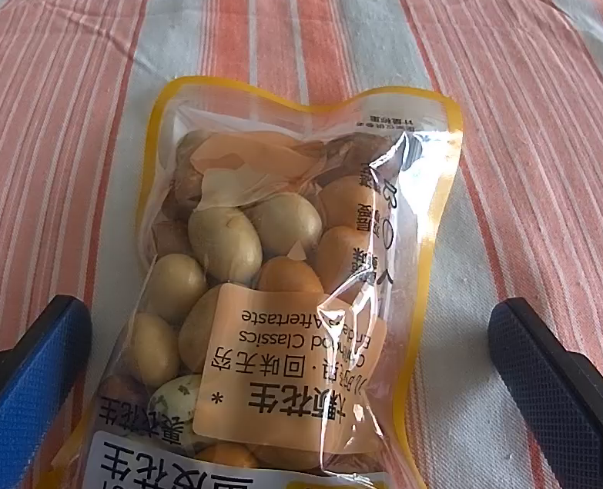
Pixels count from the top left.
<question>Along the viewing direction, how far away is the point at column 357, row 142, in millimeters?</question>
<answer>114 millimeters</answer>
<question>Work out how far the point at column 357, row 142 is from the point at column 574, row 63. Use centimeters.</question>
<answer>12.4 centimeters</answer>
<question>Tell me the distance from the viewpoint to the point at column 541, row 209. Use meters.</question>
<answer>0.132 meters</answer>
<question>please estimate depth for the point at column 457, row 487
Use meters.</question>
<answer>0.098 meters</answer>
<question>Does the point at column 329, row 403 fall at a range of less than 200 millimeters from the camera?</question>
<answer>yes</answer>
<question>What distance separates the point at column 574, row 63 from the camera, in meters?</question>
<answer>0.165 meters</answer>
